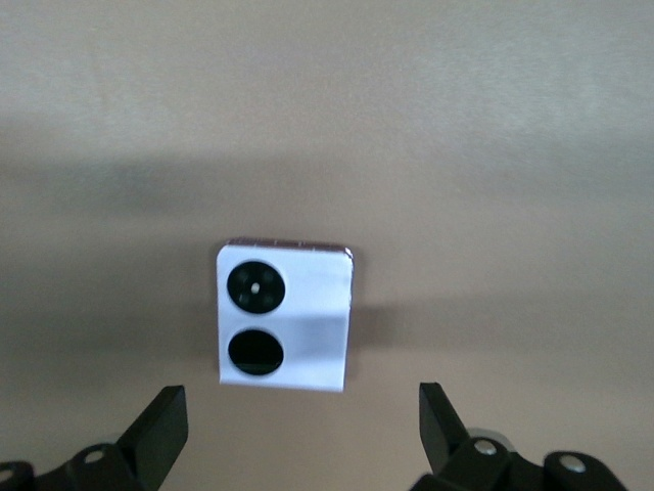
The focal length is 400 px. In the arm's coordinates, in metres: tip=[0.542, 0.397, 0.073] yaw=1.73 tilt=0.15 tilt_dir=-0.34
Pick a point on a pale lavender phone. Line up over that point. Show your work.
Pale lavender phone: at (307, 308)
Spot straight below the gripper: (315, 331)
Error right in the picture ~ -0.005 m
Error up in the picture ~ 0.014 m
Picture right, in the arm's axes = (cos(yaw), sin(yaw)) = (cos(1.73), sin(1.73)) = (-0.159, 0.987)
Picture up, in the arm's axes = (-sin(yaw), cos(yaw)) = (-0.987, -0.159)
Move = error right * picture right + error up * picture up = -0.005 * (-0.159, 0.987) + 0.014 * (-0.987, -0.159) = (-0.013, -0.007) m
Target = tip + move = (0.542, 0.397) + (-0.013, -0.007) = (0.529, 0.390) m
Distance to move = sqrt((-0.013)**2 + (-0.007)**2) = 0.015 m
Lined up to begin with (within 0.02 m)? 0.015 < 0.02, so yes
